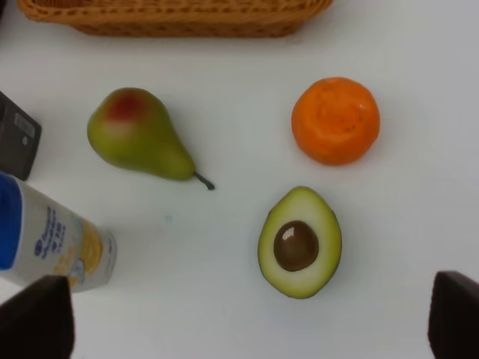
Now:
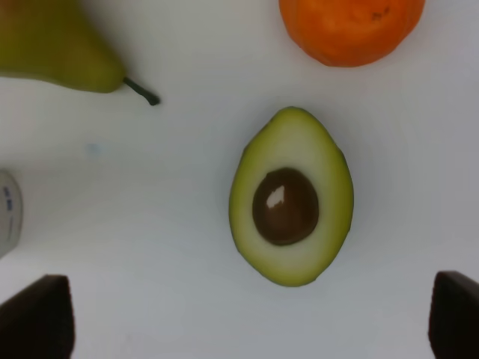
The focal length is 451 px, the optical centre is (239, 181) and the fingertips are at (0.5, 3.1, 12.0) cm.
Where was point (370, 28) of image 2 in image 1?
[345, 137]
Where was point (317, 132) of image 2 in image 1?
[316, 199]
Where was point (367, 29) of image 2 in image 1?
[343, 138]
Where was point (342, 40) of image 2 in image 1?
[328, 143]
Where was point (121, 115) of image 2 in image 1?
[189, 196]
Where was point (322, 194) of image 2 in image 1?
[321, 237]
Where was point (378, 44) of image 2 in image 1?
[351, 147]
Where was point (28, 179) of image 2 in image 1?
[122, 237]
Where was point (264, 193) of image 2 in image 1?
[281, 233]
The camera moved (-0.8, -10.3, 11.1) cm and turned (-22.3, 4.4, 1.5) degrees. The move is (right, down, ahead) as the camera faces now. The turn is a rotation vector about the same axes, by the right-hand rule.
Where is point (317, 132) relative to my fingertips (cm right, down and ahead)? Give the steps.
Same point in image 1: (316, 199)
Lens distortion: small
Without the rotation = (316, 199) rotated by (22.3, -4.4, -1.5) degrees = (282, 16)
Disparity in y = 16 − 132 = -116 px
Pixels from centre = 16 − 181 = -165 px
Depth = (focal length × move down − pixels from centre × move ahead) / disparity = (451 × (-10.3) − (-165) × 11.1) / (-116) = (-4645.3 − (-1831.5)) / (-116) = -2813.8 / (-116) = 24.3 cm
Right of the camera = (x − centre x) × depth / focal length = (317 − 239) × 24.3 / 451 = 4.2 cm
Down from the camera = (y − centre y) × depth / focal length = (132 − 181) × 24.3 / 451 = -2.6 cm
From the fingertips = (right, down, depth) − fingertips = (4.2, -2.6, 24.3) − (0.5, 3.1, 12.0) = (3.7, -5.7, 12.3) cm
If I closed now, would that point be between the fingertips? no
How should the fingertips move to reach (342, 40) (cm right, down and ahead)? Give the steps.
Same point in image 1: (328, 143)
Lens distortion: small
Without the rotation = (328, 143) rotated by (22.3, -4.4, -1.5) degrees = (297, -50)
Disparity in y = -50 − 40 = -90 px
Pixels from centre = -50 − 181 = -231 px
Depth = (focal length × move down − pixels from centre × move ahead) / disparity = (451 × (-10.3) − (-231) × 11.1) / (-90) = (-4645.3 − (-2564.1)) / (-90) = -2081.2 / (-90) = 23.1 cm
Right of the camera = (x − centre x) × depth / focal length = (342 − 239) × 23.1 / 451 = 5.3 cm
Down from the camera = (y − centre y) × depth / focal length = (40 − 181) × 23.1 / 451 = -7.2 cm
From the fingertips = (right, down, depth) − fingertips = (5.3, -7.2, 23.1) − (0.5, 3.1, 12.0) = (4.8, -10.3, 11.1) cm
If I closed now, would that point be between the fingertips? no
